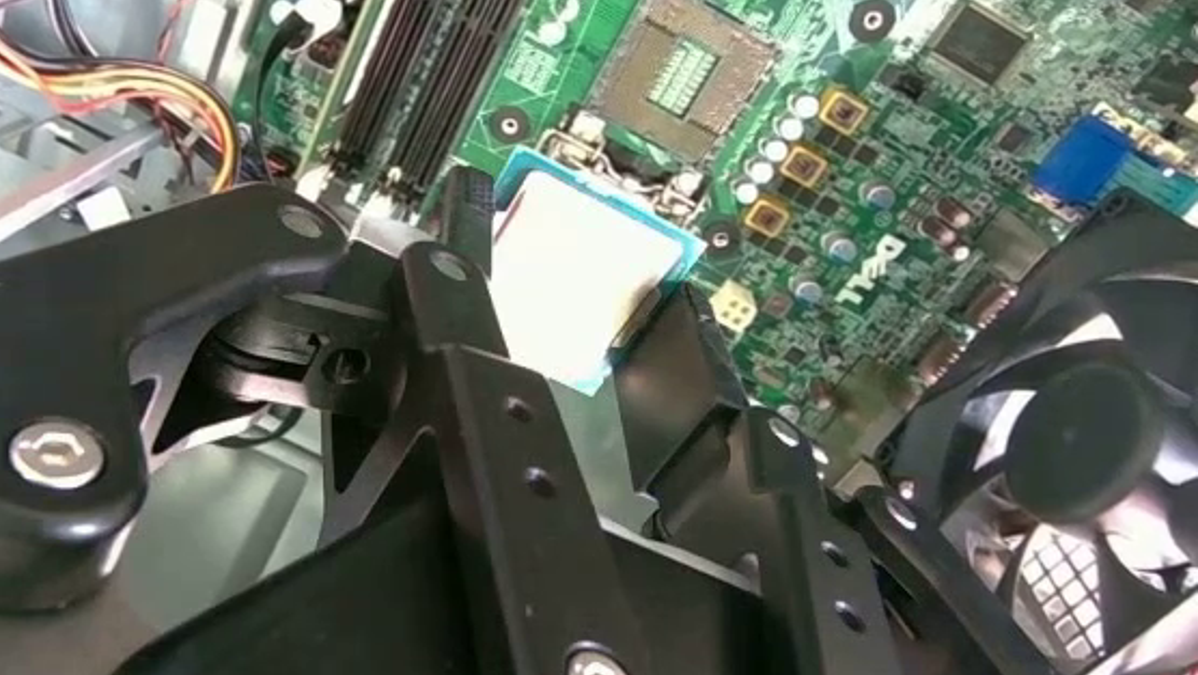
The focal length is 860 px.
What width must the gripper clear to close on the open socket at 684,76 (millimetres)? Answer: About 41 mm across.
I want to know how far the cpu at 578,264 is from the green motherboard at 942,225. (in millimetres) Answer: Around 160 mm, point to point.
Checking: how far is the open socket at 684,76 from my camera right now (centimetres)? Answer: Estimated at 24.6 cm.
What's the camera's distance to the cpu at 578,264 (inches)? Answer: It's about 6.1 in away.
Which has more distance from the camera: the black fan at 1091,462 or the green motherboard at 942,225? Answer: The green motherboard is further away.
